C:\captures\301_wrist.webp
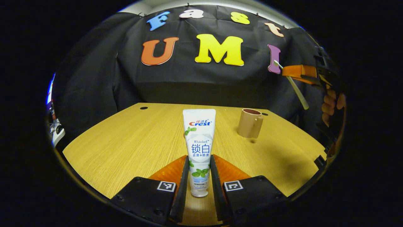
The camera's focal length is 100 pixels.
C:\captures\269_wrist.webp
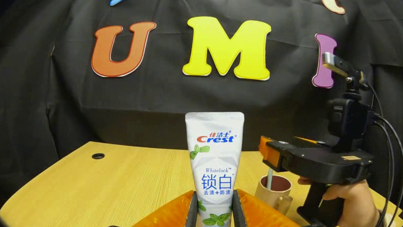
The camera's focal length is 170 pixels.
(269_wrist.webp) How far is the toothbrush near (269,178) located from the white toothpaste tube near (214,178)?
22.6 centimetres

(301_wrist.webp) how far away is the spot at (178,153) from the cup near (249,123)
24.6 centimetres

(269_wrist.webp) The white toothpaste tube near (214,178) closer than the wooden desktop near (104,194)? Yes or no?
yes

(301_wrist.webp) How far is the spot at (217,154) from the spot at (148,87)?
66.5 centimetres

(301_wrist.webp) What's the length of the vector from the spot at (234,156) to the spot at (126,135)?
35.7 centimetres

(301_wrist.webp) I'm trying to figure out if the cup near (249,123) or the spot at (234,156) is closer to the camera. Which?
the spot at (234,156)

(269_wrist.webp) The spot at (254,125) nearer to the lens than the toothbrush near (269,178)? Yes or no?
no

